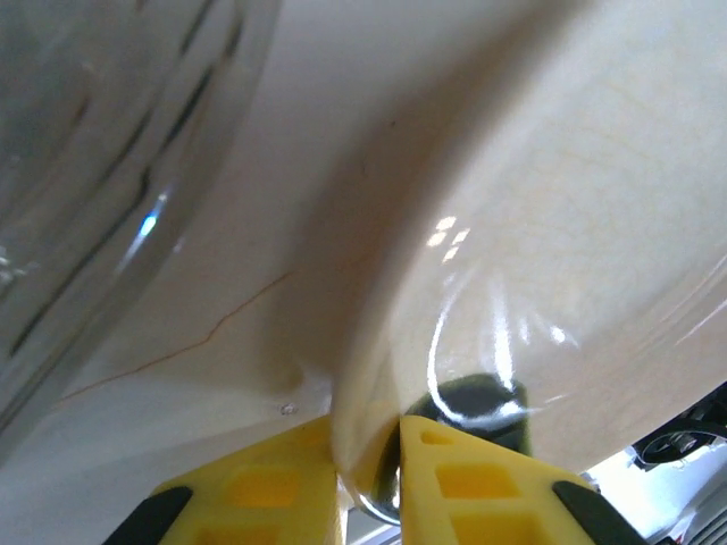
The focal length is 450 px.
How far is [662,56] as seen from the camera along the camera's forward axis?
71mm

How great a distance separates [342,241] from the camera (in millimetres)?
68

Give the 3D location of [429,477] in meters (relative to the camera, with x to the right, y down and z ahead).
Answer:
(0.010, 0.031, 0.066)

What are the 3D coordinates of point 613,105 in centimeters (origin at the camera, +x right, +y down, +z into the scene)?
(4.1, -2.7, 7.3)

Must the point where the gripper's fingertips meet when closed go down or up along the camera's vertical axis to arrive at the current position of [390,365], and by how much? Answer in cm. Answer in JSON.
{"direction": "up", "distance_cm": 1.8}

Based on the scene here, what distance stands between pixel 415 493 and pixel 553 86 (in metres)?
0.062

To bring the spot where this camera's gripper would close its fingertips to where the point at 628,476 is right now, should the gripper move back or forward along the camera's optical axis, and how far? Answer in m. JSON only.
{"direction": "forward", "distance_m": 0.173}

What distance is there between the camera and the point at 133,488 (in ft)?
0.259

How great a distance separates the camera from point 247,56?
0.048 metres

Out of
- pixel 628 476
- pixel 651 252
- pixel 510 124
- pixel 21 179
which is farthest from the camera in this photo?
pixel 628 476

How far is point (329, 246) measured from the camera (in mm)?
67

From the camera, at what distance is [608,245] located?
0.095 m

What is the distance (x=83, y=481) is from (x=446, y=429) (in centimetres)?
6.2

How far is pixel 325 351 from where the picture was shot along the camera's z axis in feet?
0.263

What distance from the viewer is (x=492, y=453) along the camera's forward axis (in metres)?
0.072

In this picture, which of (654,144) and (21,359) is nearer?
(21,359)

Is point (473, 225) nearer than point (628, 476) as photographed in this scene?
Yes

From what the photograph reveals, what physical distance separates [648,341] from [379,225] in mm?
102

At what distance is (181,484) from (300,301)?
0.104 ft

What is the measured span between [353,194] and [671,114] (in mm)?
62

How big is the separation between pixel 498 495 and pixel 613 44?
7.1cm

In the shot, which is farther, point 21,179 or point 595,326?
point 595,326

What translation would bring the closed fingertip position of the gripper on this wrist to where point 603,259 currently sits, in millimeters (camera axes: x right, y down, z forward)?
(51, -38, 3)

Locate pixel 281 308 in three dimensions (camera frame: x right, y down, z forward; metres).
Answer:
(-0.013, 0.006, 0.070)

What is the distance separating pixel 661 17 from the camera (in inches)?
2.61

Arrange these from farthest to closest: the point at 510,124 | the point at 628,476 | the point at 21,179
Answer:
the point at 628,476, the point at 510,124, the point at 21,179

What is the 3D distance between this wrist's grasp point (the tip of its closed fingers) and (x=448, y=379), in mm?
20
